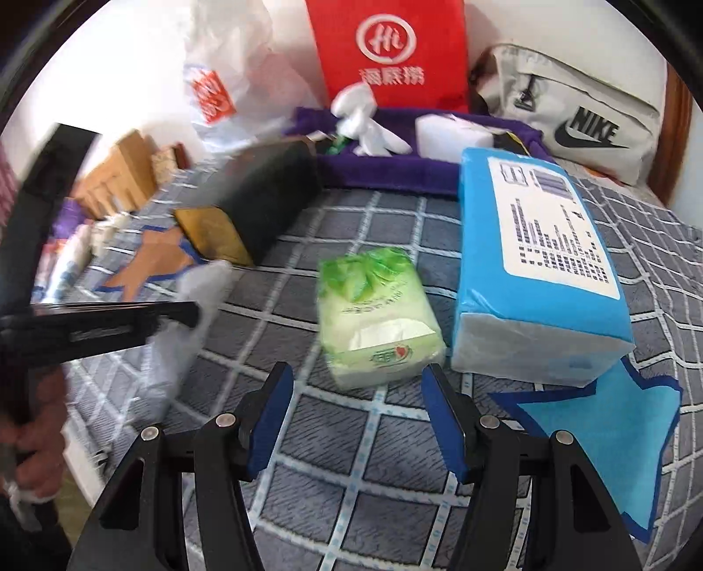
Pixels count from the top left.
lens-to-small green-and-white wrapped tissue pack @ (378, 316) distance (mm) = 128
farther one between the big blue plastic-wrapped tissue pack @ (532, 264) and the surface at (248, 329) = surface at (248, 329)
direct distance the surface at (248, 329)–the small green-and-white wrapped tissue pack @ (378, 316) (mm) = 89
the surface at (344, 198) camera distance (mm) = 241
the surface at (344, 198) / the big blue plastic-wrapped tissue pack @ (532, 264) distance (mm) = 186
